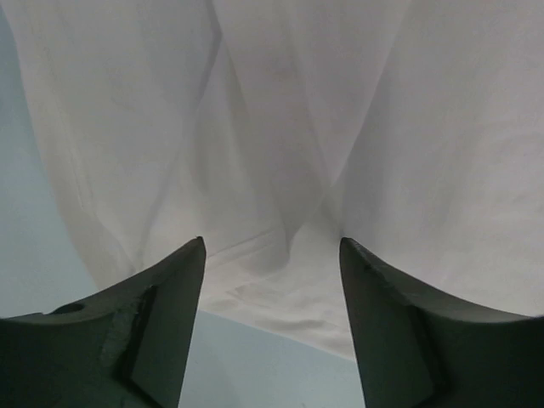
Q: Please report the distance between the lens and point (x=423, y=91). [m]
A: roughly 0.11 m
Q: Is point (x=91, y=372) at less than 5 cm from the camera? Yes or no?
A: no
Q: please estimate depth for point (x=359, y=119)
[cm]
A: roughly 12 cm
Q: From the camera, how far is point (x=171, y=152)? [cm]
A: roughly 16 cm
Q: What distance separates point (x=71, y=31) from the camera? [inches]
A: roughly 6 in
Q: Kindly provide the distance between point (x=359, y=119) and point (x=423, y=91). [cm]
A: roughly 2 cm
